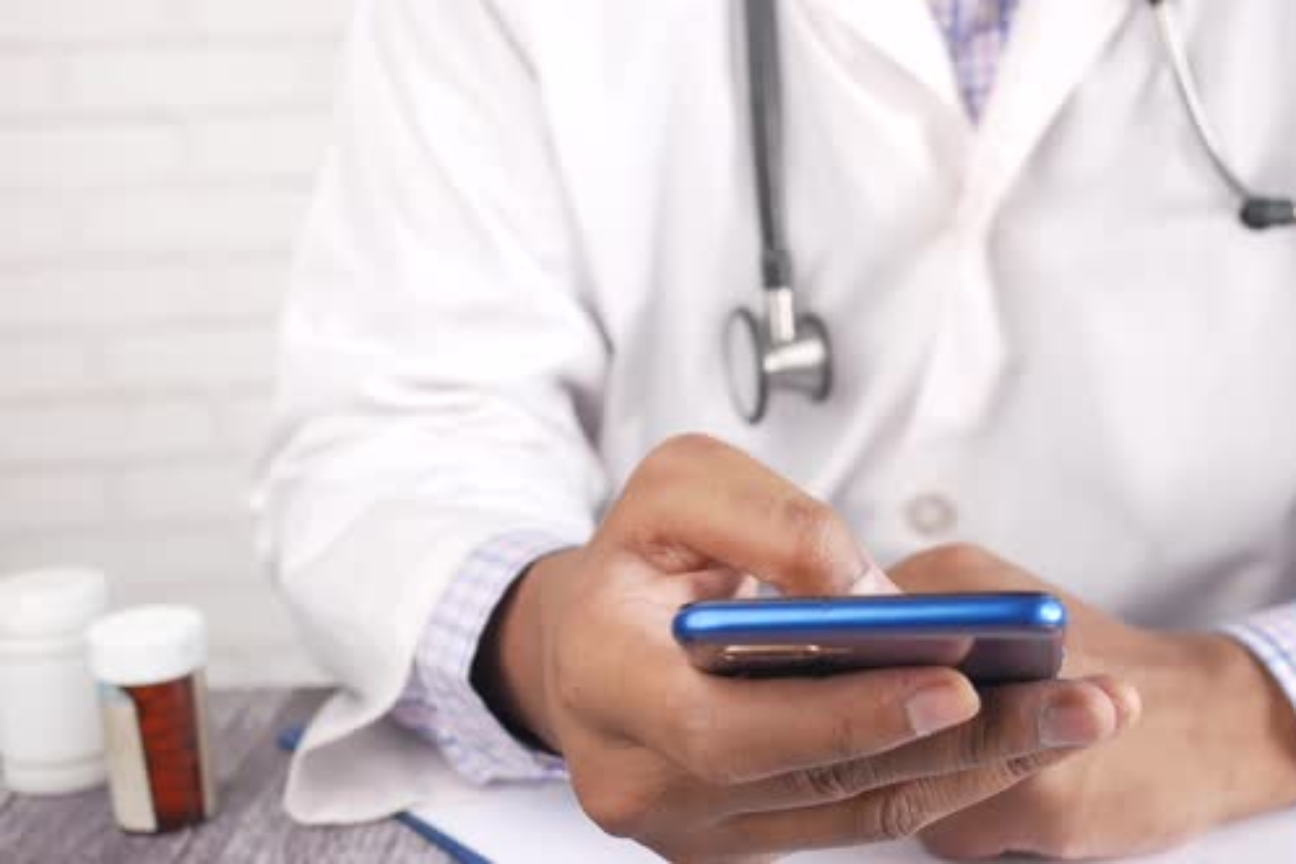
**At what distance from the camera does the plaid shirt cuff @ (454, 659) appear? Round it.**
Approx. 72 centimetres

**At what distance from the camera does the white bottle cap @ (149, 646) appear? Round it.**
Approx. 72 centimetres

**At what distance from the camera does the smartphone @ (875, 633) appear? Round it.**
Approx. 51 centimetres

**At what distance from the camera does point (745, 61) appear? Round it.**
Approx. 84 centimetres

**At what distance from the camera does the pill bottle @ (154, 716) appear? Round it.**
Approx. 72 centimetres

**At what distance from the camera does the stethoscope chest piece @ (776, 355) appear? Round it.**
Approx. 82 centimetres

